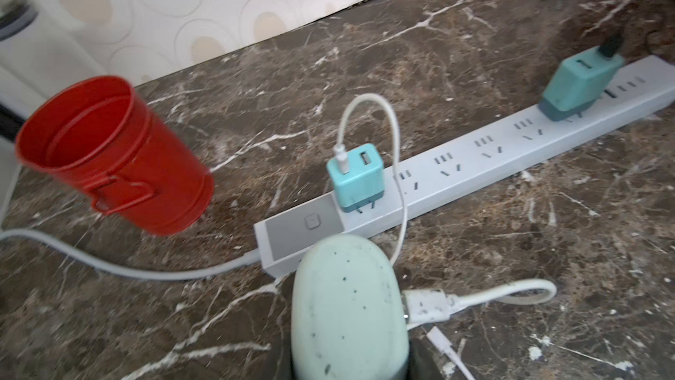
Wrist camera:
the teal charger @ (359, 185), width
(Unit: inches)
roughly 1.6in
